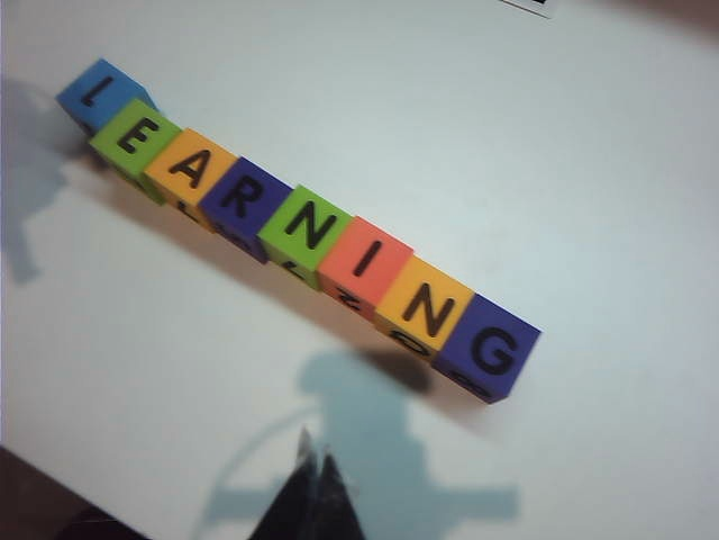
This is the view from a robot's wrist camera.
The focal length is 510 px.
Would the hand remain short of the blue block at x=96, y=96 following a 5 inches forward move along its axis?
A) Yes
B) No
A)

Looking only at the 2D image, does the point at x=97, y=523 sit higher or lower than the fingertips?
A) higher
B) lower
B)

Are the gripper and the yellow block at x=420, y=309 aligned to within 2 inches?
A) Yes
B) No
B)

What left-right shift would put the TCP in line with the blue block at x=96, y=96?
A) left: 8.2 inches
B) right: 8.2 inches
A)

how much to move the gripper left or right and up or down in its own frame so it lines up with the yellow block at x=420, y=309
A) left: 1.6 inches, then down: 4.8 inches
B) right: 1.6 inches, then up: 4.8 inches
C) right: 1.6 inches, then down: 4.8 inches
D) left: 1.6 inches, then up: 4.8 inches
C)

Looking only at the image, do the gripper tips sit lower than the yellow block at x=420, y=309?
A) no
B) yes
B)

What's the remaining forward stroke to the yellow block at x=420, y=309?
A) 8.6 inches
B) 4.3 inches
A)

